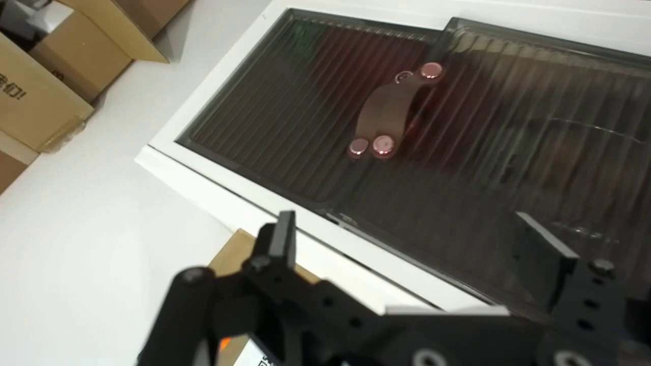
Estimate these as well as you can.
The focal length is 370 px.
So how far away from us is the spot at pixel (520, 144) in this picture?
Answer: 26.0cm
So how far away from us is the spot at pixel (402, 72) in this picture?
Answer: 31.2cm
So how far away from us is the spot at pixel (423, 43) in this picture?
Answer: 32.4cm
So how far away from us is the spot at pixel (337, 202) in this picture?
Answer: 27.2cm
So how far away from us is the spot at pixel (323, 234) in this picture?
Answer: 26.1cm
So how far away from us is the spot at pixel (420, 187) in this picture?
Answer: 26.4cm
